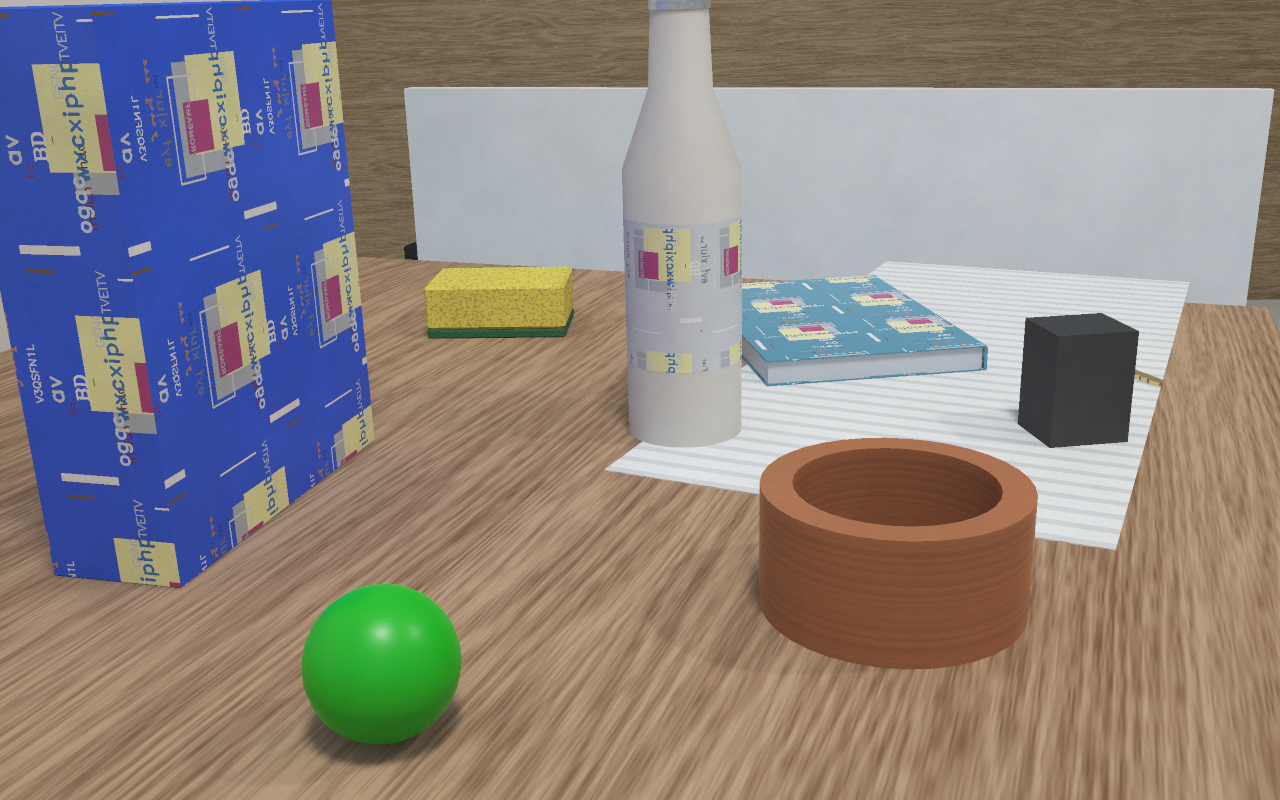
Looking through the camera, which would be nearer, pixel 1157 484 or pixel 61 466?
pixel 61 466

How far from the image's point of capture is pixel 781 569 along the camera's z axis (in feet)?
1.455

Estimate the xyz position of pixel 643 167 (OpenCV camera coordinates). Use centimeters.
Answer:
(0.2, -11.2, 59.9)

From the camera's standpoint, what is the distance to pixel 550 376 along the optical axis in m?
0.761

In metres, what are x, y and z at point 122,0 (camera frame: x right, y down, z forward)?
(-0.385, -0.297, 0.923)

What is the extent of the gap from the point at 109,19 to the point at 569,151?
2.850 ft

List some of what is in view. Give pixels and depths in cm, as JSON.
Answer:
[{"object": "sponge", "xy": [499, 302], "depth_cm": 84.1}, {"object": "bottle", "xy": [682, 244], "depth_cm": 60.2}]

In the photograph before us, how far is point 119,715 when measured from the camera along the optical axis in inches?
16.15

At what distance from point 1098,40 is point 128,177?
409.0 centimetres

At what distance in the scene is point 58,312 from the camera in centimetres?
47.0

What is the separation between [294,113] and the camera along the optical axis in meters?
0.562

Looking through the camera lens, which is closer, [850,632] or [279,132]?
[850,632]

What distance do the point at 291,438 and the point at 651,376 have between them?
178 millimetres

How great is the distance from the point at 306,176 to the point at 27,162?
0.463 feet

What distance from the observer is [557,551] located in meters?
0.522

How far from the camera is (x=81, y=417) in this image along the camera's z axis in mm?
483

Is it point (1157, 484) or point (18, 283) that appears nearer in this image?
point (18, 283)

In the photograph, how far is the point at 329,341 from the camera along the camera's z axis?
605mm
